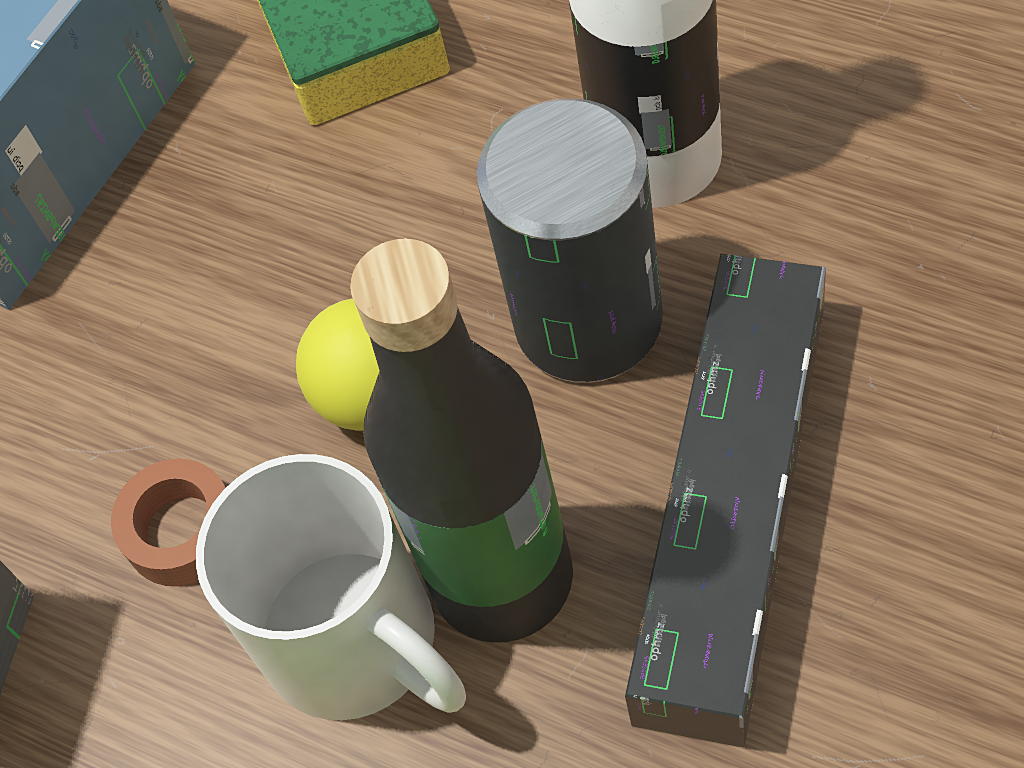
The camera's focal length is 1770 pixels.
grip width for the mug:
71 millimeters
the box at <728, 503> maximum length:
202 millimeters
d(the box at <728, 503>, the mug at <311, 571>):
178 millimeters
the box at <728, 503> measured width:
46 millimeters
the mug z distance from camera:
740 millimeters
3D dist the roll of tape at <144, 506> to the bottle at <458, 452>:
223 millimeters
